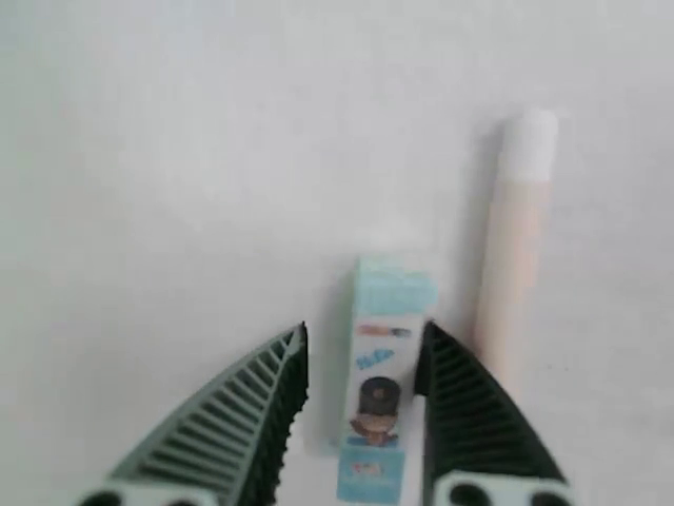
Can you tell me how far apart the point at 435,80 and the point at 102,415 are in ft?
0.48

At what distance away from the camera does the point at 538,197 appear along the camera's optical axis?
0.407ft

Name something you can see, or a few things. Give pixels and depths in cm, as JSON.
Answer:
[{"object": "small light-blue box", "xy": [380, 380], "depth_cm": 11.8}, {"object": "white cap", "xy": [529, 147], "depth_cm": 12.1}]

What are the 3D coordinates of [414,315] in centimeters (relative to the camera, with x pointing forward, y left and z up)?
(11.6, -1.8, -1.5)

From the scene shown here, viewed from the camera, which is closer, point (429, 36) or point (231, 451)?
point (231, 451)

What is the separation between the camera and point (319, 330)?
144mm

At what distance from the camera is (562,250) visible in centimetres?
12.9

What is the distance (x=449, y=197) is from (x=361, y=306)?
3.9cm

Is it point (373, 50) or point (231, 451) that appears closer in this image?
point (231, 451)

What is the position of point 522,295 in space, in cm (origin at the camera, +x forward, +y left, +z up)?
(13.1, -5.0, -1.2)

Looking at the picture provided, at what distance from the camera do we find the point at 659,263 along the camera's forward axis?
127 millimetres

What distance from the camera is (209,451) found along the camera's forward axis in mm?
86

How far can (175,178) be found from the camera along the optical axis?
13.9 cm

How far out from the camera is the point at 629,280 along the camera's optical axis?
128 mm

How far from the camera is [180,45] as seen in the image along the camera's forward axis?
0.13 metres

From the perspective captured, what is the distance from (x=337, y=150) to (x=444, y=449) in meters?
0.08

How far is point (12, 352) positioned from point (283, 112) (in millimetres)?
118
